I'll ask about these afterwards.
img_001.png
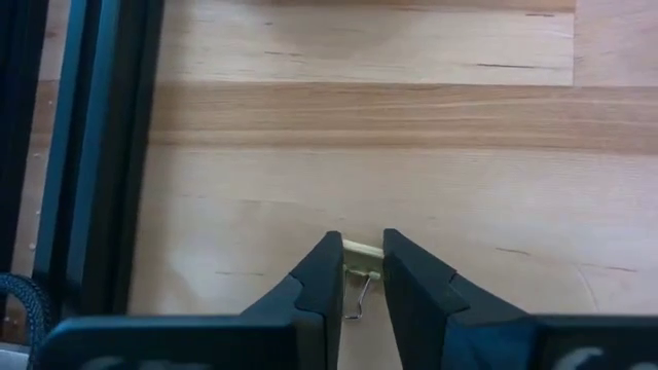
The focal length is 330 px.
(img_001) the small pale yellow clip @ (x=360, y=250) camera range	0.103 m.
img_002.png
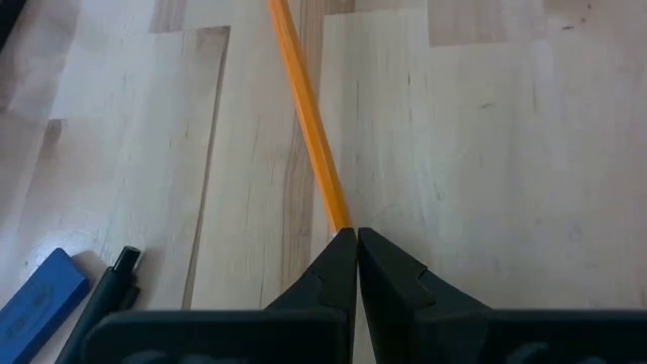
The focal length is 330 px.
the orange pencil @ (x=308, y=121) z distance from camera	0.126 m.
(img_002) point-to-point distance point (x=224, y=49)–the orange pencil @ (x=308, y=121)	0.058 m.
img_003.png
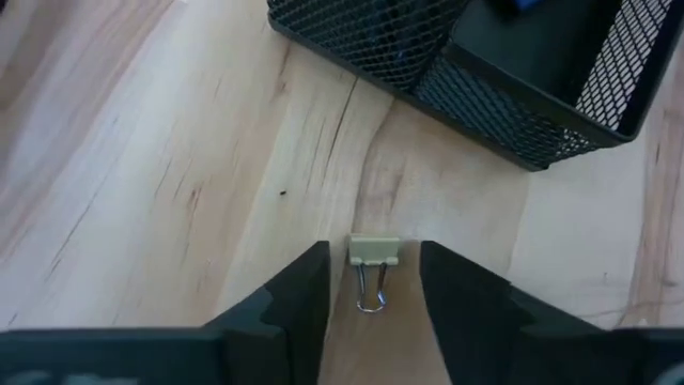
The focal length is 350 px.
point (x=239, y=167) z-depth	0.114 m.
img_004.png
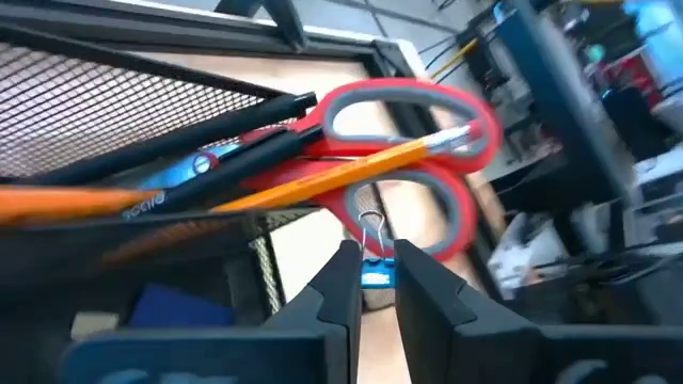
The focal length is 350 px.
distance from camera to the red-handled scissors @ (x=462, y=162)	0.120 m.
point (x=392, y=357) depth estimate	0.271 m.
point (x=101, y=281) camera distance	0.156 m.
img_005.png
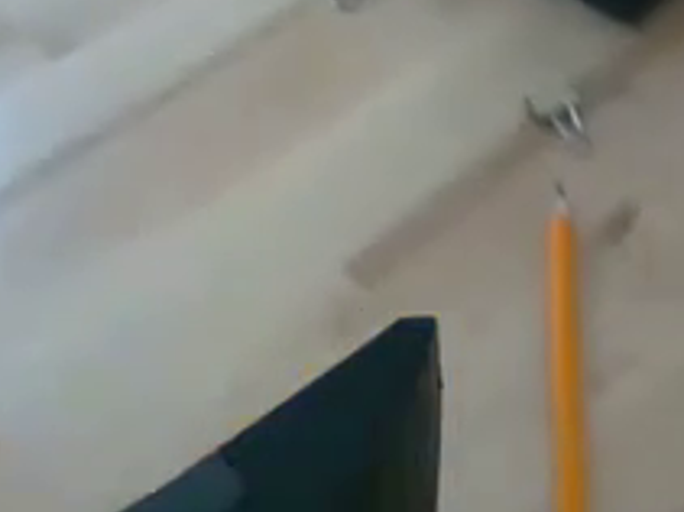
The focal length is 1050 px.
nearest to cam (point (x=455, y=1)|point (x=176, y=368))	Point (x=176, y=368).
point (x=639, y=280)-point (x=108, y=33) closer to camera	Point (x=639, y=280).
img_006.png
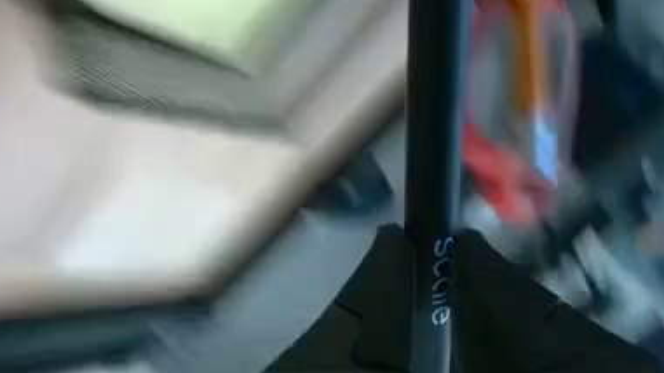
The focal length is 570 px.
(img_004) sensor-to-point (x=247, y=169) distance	0.125 m.
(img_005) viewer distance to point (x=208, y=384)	0.278 m.
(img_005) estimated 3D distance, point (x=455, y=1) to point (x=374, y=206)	0.094 m.
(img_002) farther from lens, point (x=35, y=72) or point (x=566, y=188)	Point (x=35, y=72).
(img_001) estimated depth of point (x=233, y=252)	0.113 m.
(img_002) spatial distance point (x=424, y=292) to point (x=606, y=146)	0.092 m.
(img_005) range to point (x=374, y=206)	0.308 m.
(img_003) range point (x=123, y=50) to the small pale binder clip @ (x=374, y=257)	0.109 m.
